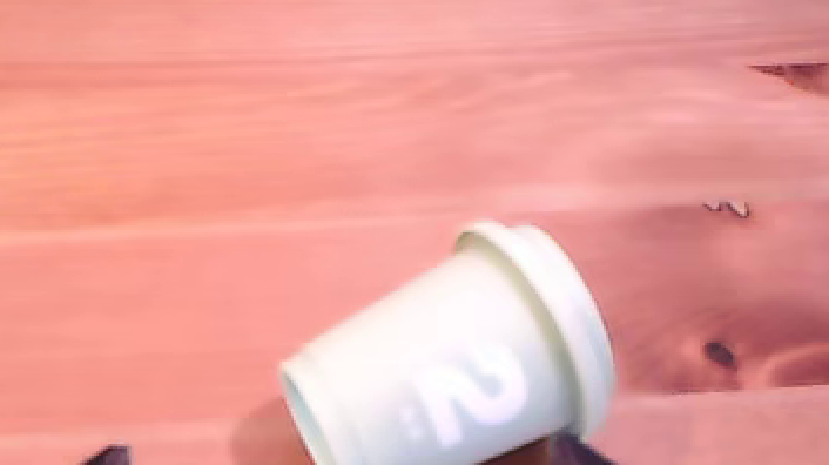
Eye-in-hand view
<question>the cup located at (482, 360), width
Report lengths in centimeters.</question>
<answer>It measures about 2.8 centimeters.</answer>
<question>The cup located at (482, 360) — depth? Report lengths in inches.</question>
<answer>Maybe 5.9 inches.</answer>
